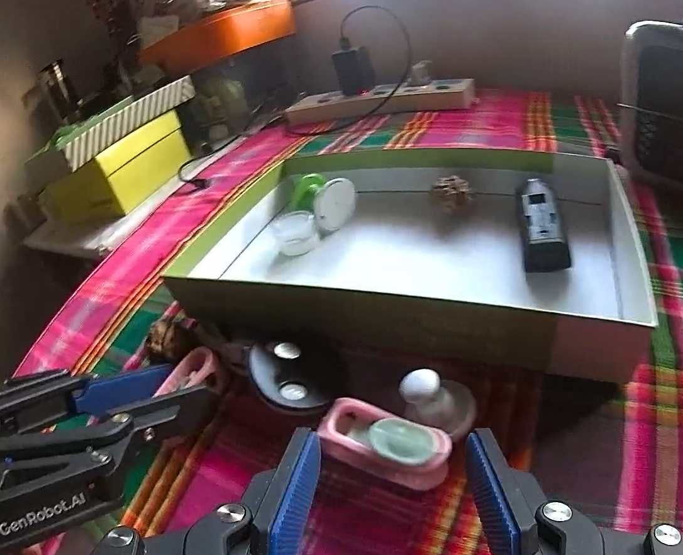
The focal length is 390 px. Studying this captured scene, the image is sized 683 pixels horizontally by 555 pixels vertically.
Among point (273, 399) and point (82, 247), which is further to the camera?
point (82, 247)

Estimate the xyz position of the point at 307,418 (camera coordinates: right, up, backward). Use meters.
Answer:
(-0.015, -0.059, -0.155)

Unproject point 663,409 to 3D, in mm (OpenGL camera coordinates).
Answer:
(127, -48, -107)

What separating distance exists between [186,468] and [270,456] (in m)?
0.044

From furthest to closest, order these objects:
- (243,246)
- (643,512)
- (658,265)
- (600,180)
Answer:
1. (243,246)
2. (600,180)
3. (658,265)
4. (643,512)

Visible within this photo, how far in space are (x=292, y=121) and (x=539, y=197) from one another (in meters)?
0.423

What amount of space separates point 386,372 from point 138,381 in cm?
12.3

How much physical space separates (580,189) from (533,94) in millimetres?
329

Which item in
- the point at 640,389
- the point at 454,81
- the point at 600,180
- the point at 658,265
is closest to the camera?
the point at 640,389

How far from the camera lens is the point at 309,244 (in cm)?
24.8

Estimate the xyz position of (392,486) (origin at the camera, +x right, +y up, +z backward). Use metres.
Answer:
(0.017, -0.074, -0.123)

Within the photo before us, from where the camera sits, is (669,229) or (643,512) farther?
(669,229)

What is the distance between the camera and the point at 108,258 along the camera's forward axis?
0.375 metres

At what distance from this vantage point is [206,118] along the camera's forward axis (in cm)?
62.9

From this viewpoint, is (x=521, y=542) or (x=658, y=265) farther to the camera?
(x=658, y=265)

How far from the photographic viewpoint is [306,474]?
96 millimetres

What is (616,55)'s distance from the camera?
37.9 cm

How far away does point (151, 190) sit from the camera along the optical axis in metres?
0.505

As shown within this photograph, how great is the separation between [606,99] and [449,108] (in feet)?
0.789

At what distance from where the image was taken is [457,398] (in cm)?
12.6

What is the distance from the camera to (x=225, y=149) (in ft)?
1.822

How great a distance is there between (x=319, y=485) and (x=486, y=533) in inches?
2.81

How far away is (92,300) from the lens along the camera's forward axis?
1.026 ft
